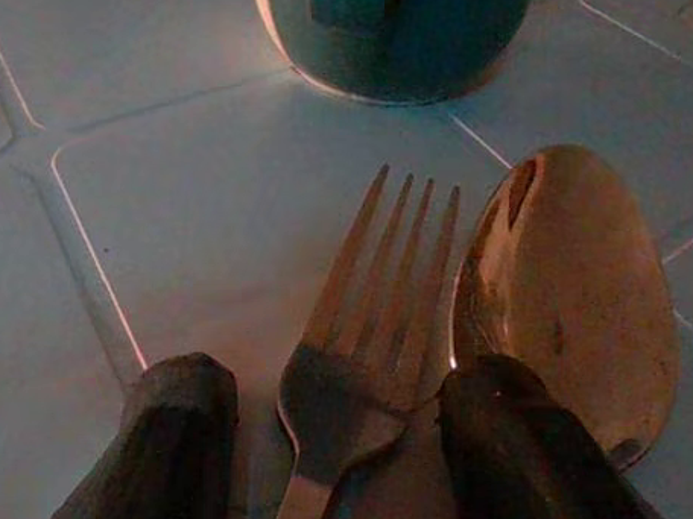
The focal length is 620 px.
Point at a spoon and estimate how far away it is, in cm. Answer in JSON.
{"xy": [573, 299], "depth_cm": 11.3}
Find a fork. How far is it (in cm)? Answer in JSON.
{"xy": [329, 407], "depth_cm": 10.3}
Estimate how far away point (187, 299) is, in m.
0.118
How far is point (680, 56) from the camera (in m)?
0.203
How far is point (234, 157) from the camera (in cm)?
15.0
